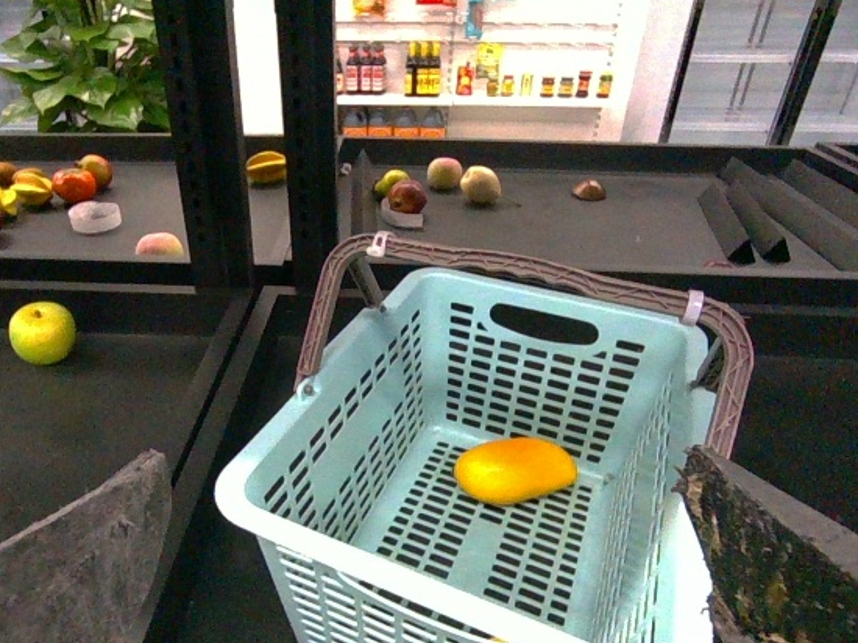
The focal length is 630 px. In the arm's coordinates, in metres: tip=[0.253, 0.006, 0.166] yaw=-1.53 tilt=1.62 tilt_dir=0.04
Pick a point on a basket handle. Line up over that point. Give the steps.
Basket handle: at (353, 253)
Going straight down, the gripper lands: below the image
Offset right in the image ≈ -0.009 m
Offset up in the image ≈ 0.353 m
Image right, in the arm's axes = (cos(yaw), sin(yaw)) = (cos(-1.53), sin(-1.53)) = (0.041, -0.999)
Image up, in the arm's axes = (-sin(yaw), cos(yaw)) = (0.999, 0.041)
Move = offset right · image right + offset up · image up = -0.009 · (0.041, -0.999) + 0.353 · (0.999, 0.041) = (0.352, 0.023) m
Target = tip + move = (0.253, 0.006) + (0.352, 0.023) = (0.605, 0.029) m
Length of the move = √(0.352² + 0.023²) = 0.353 m
Lined up already (within 0.02 m)? 0.353 ≥ 0.02, so no
